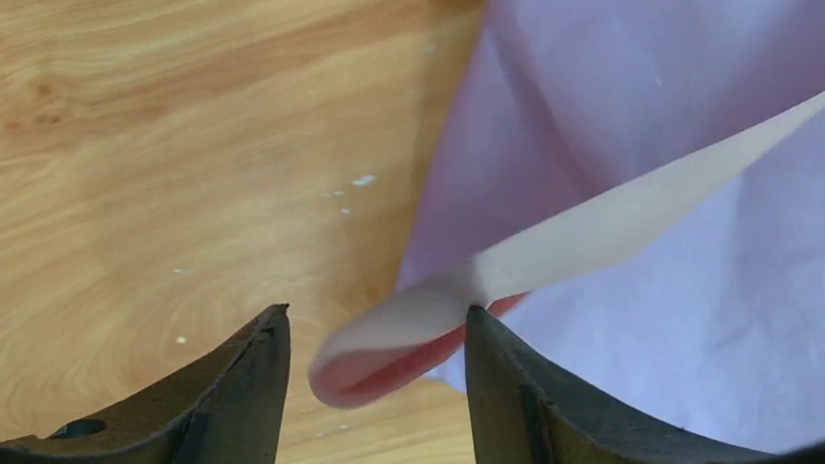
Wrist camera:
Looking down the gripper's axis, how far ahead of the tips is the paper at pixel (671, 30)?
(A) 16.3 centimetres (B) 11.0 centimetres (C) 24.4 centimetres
B

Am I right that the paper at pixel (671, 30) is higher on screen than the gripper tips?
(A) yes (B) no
A

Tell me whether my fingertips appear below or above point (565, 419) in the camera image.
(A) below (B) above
B

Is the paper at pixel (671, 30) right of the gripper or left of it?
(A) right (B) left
A

